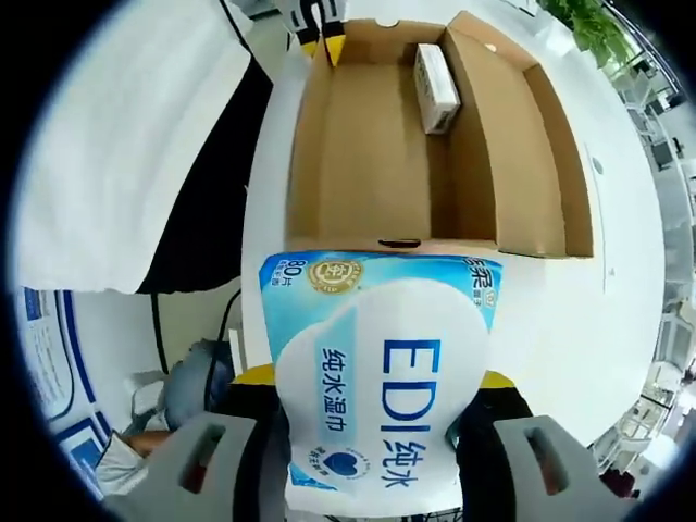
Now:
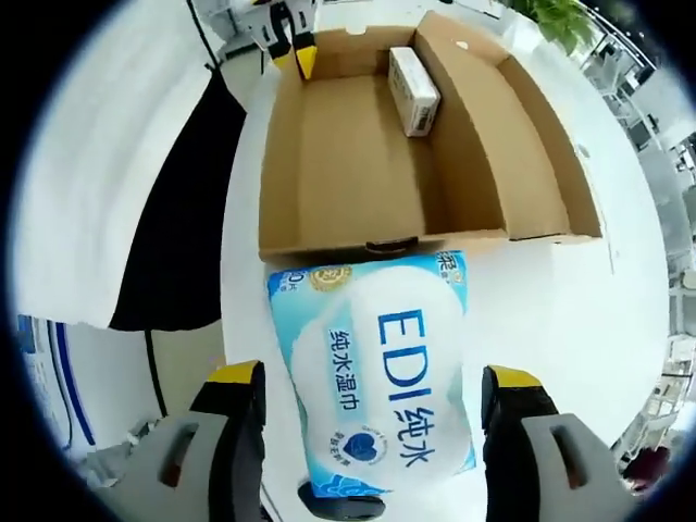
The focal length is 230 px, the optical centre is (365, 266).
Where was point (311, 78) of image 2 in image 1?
[339, 65]
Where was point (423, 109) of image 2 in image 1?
[443, 112]
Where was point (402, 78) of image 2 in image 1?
[426, 77]
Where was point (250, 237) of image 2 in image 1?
[273, 215]
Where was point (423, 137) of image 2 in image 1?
[441, 135]
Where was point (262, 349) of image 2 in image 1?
hidden
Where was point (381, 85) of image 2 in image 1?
[406, 76]
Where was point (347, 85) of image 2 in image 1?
[373, 74]
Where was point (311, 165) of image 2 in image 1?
[334, 153]
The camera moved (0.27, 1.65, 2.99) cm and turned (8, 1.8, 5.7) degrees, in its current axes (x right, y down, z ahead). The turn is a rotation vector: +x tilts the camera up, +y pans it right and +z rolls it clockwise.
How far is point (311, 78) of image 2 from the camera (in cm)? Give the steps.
In image 1: (339, 65)
Lens distortion: too large to triangulate
Depth by eye ≈ 24.6 cm
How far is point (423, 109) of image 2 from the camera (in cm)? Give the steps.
In image 1: (443, 112)
Lens distortion: too large to triangulate
Depth by eye ≈ 18.7 cm
